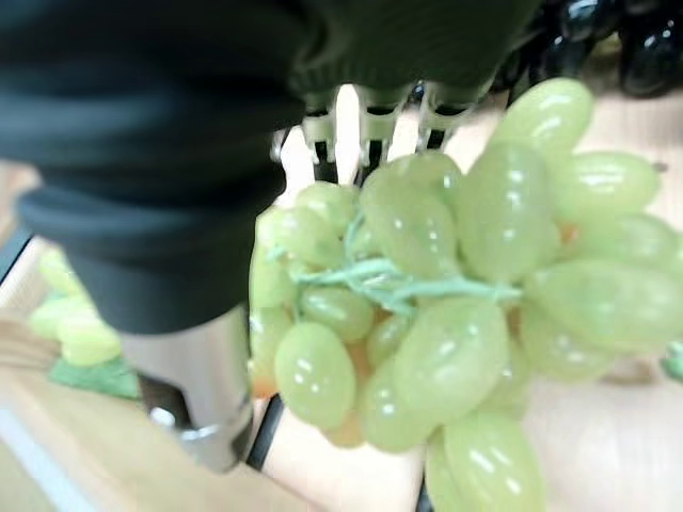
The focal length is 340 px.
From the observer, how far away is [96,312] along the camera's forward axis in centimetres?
6.2

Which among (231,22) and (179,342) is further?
(179,342)

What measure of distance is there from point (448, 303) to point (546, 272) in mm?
29

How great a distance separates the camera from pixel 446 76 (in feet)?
0.26

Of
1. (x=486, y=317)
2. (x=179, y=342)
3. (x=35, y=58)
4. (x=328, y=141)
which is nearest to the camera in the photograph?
(x=35, y=58)

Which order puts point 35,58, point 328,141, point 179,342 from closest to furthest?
1. point 35,58
2. point 179,342
3. point 328,141

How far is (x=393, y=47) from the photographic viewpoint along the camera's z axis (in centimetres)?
6.3

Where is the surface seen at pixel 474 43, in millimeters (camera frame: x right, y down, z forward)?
(30, -46, 68)

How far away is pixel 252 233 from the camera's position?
0.06 m

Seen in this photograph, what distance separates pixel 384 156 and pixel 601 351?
105mm

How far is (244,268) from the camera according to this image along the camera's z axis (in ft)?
0.21

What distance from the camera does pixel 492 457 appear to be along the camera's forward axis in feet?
0.30

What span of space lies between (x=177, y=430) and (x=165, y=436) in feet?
0.31

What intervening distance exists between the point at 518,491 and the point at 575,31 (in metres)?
0.23

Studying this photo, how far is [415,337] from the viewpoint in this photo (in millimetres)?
92

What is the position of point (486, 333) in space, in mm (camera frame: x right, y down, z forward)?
(41, 15, 87)

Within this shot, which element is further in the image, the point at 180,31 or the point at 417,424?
the point at 417,424

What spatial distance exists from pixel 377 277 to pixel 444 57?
59 mm

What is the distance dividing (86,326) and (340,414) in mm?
141

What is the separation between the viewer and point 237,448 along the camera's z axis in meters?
0.09

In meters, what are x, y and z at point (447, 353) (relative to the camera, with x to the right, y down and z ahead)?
(0.031, 0.020, 0.086)

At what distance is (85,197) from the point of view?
49mm

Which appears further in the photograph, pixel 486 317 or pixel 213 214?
pixel 486 317
